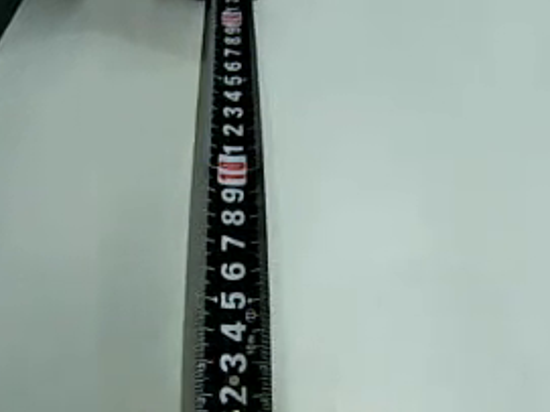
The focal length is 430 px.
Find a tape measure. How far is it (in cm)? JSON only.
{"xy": [230, 256], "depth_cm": 13.0}
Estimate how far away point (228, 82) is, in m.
0.174
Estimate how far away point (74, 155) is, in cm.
17.5
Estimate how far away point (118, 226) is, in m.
0.160
